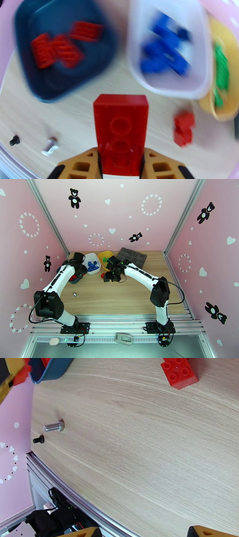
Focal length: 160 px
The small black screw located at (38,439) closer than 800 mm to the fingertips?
yes
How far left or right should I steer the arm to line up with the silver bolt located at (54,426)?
left: 198 mm
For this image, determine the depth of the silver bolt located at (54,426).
about 313 mm
